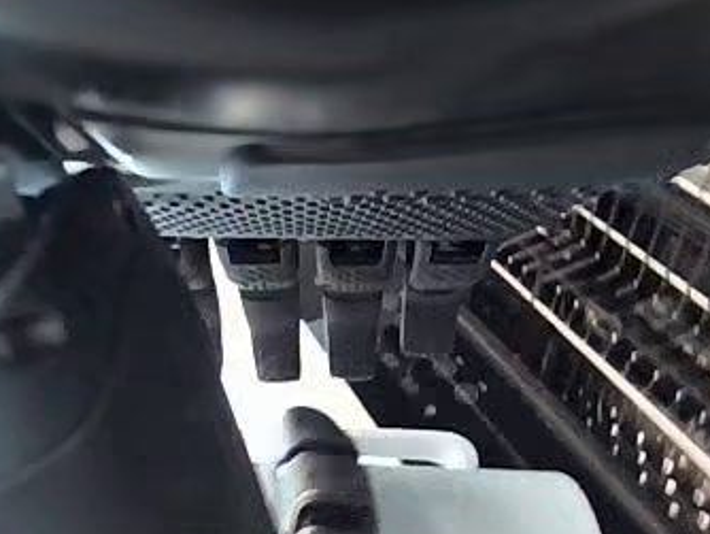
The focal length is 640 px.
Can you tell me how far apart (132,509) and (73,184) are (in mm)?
33

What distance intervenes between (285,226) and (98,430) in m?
0.042

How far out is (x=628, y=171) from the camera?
0.068 metres

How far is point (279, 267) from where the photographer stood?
14.4 centimetres

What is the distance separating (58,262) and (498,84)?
0.142 ft

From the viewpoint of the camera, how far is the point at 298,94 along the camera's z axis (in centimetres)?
5.7

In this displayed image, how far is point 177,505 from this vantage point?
6.5 cm

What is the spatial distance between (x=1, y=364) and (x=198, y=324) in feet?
0.073

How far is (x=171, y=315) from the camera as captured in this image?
0.224 feet

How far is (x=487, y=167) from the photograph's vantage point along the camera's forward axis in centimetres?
6.6

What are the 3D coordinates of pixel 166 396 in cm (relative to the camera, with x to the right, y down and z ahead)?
(-2.0, 1.4, 6.6)

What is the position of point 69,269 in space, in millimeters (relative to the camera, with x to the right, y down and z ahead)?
(-27, 0, 59)

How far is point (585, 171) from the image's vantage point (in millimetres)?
68

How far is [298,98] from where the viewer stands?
57mm

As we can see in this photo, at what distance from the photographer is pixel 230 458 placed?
2.81 inches

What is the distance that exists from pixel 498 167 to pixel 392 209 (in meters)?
0.026

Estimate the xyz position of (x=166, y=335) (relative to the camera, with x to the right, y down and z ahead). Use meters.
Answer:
(-0.020, 0.007, 0.067)
